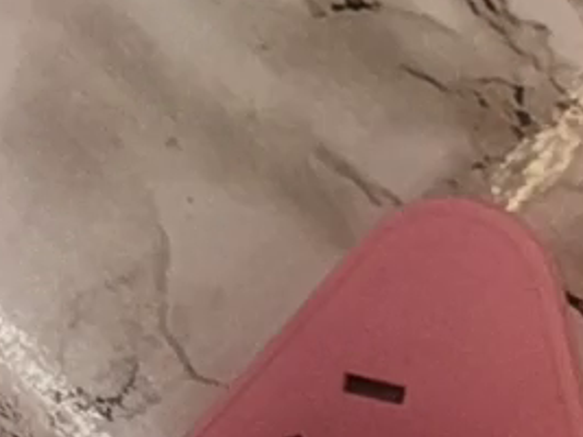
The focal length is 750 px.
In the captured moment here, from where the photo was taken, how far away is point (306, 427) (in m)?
0.09

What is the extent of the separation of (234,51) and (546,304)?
6.9 centimetres

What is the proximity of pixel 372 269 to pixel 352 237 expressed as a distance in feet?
0.10

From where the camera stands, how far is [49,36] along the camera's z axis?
133 millimetres

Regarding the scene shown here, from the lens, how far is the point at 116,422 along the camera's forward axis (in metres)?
0.13

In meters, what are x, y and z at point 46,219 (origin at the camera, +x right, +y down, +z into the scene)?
(-0.045, 0.001, 0.133)

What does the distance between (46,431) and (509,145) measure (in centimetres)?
9.7

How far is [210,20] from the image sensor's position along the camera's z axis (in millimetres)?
127

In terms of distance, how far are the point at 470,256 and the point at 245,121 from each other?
0.170ft

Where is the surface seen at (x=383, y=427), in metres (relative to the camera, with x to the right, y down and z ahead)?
(0.011, 0.025, 0.089)

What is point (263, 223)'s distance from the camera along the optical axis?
125mm

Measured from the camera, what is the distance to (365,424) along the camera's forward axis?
9.0 centimetres

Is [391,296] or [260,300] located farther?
[260,300]

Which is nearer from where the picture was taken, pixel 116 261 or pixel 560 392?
pixel 560 392

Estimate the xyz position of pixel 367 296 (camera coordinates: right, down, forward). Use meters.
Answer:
(0.009, 0.010, 0.092)

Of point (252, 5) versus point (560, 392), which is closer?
point (560, 392)

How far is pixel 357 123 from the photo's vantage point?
123 millimetres

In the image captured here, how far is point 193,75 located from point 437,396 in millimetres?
70

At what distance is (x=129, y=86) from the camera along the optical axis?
130mm

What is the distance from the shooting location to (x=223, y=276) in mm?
127

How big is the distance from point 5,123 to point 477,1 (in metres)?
0.09
